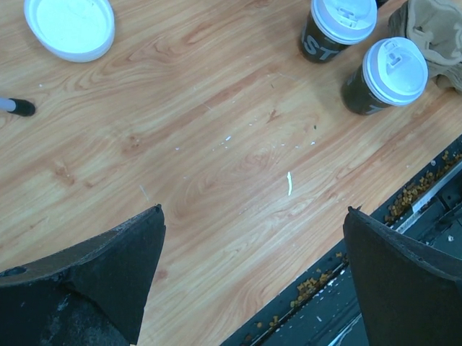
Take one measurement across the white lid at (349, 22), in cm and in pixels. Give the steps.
Real size ~ 7.8 cm
Edge pixels: (315, 22), (376, 22)
Size in the image = 376 - 315 = 61 px
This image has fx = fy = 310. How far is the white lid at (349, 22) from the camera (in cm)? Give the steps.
Distance = focal length * real size / size in the image = 310 * 7.8 / 61 = 39.6 cm
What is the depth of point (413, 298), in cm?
8.4
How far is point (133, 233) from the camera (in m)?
0.109
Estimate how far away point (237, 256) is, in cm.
41.2
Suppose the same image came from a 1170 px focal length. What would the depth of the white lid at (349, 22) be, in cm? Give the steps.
Distance = focal length * real size / size in the image = 1170 * 7.8 / 61 = 149.6 cm
